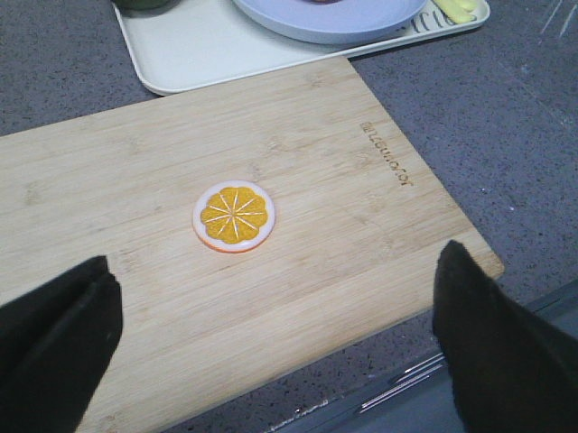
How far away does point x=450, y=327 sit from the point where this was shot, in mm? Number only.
95
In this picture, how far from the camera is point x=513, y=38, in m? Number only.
0.465
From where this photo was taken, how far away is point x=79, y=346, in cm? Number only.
8.3
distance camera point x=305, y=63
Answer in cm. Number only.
41.0
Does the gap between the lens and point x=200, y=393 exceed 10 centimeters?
Yes.
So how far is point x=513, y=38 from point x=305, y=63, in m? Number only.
0.229
